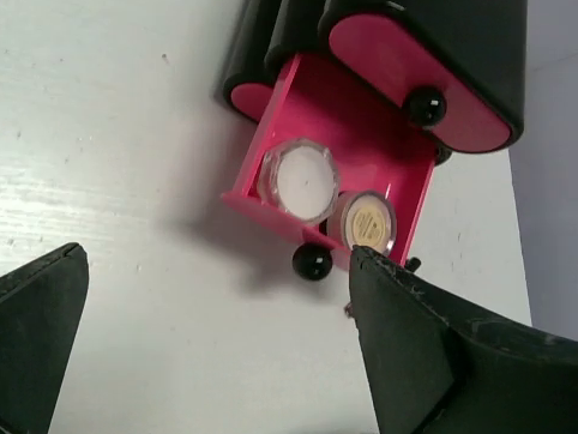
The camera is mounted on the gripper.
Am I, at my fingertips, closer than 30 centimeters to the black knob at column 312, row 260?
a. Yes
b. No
a
